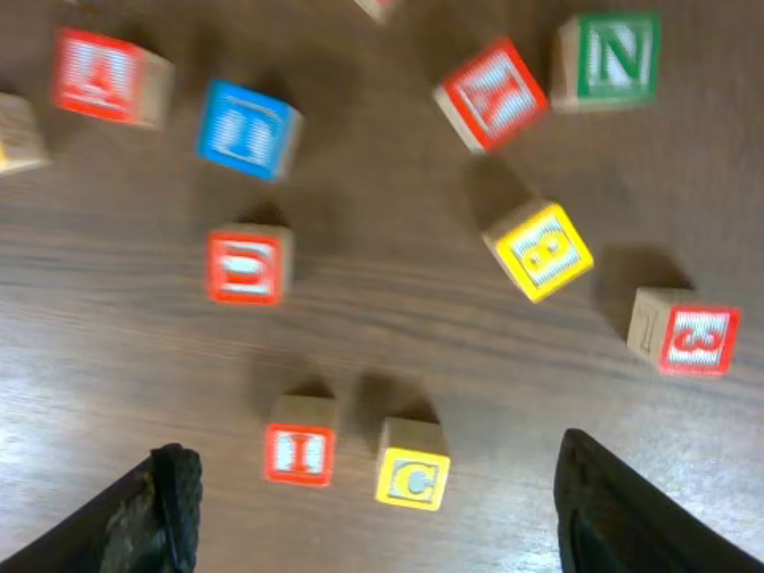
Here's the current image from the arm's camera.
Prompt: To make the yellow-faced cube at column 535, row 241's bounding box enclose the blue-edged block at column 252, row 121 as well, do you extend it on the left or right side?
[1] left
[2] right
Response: 1

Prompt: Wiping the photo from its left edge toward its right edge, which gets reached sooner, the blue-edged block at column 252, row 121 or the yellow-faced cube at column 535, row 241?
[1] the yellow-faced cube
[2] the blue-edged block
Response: 2

